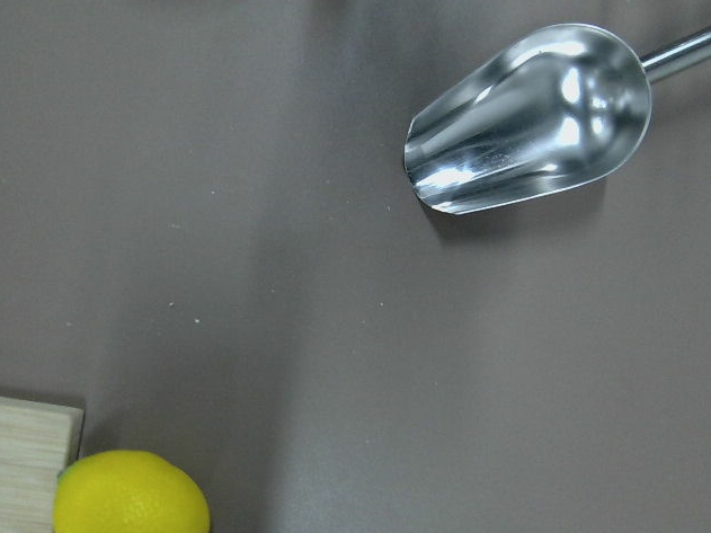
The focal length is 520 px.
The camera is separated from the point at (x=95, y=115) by 34.4cm.
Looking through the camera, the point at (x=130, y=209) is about 34.1cm away.
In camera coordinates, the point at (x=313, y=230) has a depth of 34.6cm.
